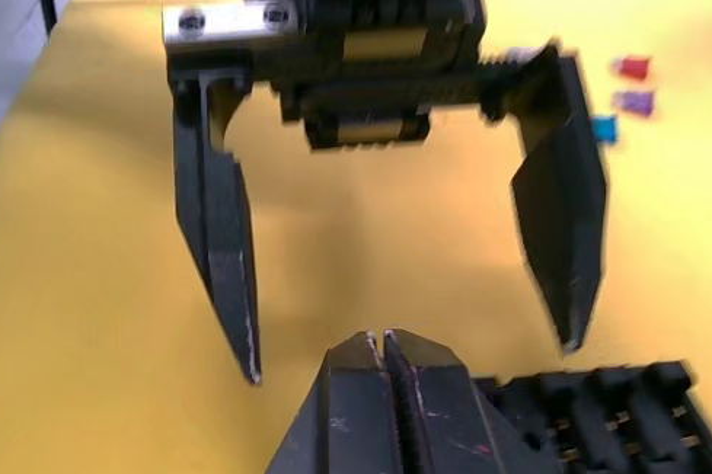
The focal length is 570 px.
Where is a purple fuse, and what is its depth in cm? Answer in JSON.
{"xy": [637, 102], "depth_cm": 27.3}
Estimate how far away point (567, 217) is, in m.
0.135
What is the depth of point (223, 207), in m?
0.129
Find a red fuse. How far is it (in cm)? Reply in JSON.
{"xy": [629, 66], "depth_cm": 28.9}
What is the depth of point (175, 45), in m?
0.132
